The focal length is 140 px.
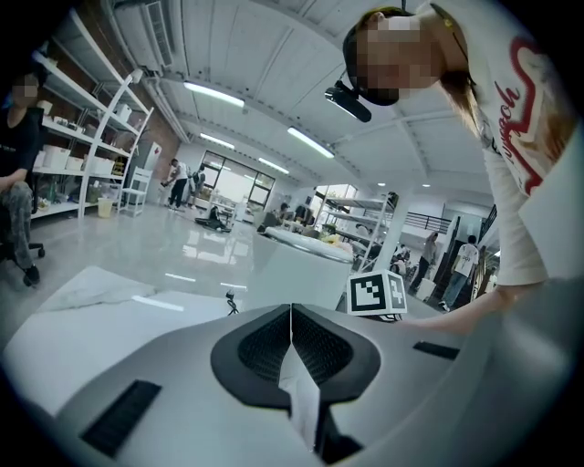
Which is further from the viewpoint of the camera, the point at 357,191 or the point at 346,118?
the point at 357,191

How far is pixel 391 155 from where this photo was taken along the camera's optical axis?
2387mm

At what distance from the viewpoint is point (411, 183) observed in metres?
2.500

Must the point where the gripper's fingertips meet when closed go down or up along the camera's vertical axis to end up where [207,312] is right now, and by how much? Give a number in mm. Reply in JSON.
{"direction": "down", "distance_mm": 219}

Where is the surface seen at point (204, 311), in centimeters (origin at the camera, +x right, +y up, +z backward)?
(-29.9, -26.9, -39.7)

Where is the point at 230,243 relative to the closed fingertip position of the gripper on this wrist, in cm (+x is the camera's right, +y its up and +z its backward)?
(-124.4, -12.9, -256.4)

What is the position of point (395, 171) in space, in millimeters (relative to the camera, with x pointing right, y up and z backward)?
(2677, 1600, -2866)

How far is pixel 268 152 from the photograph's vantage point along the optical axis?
4276mm

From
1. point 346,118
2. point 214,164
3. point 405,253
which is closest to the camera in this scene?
point 346,118

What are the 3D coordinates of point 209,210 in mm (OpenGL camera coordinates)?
(-2272, 667, -3487)

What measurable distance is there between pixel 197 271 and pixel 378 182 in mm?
4370

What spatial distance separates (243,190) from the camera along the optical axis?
4770 mm

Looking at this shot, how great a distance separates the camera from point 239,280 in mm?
1558

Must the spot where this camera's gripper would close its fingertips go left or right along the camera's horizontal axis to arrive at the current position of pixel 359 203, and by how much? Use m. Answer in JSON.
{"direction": "right", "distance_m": 1.824}

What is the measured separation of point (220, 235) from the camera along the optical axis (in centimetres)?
288.6

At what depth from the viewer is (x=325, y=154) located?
2.936m

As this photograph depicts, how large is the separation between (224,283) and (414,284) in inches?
197.45

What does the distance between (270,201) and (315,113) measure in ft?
10.636

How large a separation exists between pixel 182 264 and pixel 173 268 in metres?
0.141

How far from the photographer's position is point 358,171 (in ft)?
12.180

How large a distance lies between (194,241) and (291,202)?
381.1cm

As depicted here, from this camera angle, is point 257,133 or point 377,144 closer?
point 377,144

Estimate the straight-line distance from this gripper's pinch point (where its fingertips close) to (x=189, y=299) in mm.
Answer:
520

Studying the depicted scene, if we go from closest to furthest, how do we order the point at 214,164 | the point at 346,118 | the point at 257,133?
the point at 346,118, the point at 257,133, the point at 214,164

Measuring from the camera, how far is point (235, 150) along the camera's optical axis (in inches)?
170.09

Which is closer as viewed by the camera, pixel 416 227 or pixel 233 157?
pixel 233 157

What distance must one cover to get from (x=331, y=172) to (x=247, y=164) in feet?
9.969
